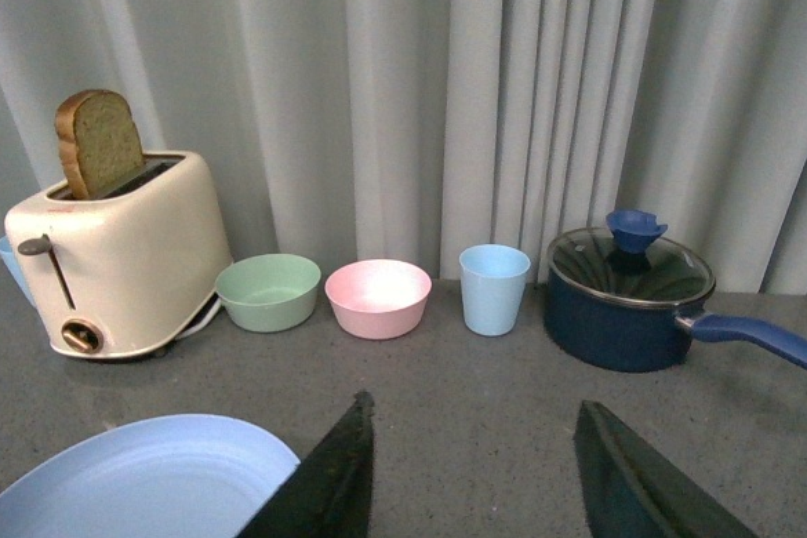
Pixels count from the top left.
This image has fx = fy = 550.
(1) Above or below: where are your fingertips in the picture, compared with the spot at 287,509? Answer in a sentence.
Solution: The fingertips appear above the spot at 287,509 in the picture.
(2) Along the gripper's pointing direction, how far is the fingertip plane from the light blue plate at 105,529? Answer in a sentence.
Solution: The forward offset of the light blue plate at 105,529 from the gripper's fingertips along the tool axis is 166mm.
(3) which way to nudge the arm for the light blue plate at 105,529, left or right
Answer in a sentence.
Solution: To line up with the light blue plate at 105,529, the gripper must shift left.
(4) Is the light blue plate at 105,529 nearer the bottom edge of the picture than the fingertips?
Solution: Yes.
